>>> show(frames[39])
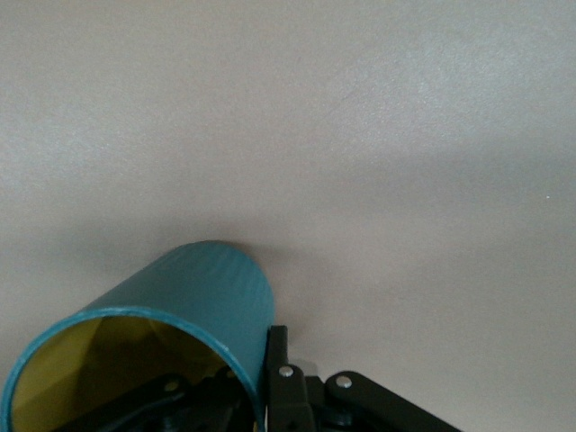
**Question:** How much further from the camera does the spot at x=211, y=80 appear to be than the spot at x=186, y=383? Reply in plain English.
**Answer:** My estimate is 6.7 cm.

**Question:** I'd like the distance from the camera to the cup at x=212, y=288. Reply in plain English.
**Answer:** It's about 12.8 cm away.

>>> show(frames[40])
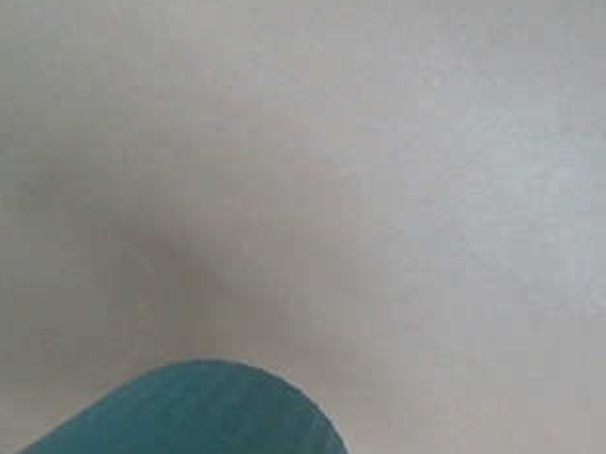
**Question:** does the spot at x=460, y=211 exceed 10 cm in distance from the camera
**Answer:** Yes

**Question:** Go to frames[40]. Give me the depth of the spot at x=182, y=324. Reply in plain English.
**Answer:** Roughly 33.2 cm from the viewpoint.

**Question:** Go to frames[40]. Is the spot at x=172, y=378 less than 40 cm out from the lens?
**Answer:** Yes

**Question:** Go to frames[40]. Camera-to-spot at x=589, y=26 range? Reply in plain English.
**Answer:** The camera is 30.7 cm from the spot at x=589, y=26.

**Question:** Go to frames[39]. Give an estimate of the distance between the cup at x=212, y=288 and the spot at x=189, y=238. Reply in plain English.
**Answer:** Best guess: 6.8 cm.

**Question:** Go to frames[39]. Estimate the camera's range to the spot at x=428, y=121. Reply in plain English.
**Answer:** It's about 18.4 cm away.

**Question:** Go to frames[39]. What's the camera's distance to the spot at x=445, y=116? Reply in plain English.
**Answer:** Close to 18.3 cm.

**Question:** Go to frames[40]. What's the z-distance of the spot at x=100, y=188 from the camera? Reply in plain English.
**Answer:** Estimated at 33.2 cm.

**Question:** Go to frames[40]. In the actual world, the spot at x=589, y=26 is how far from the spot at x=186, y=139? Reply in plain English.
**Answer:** Estimated: 17.3 cm.

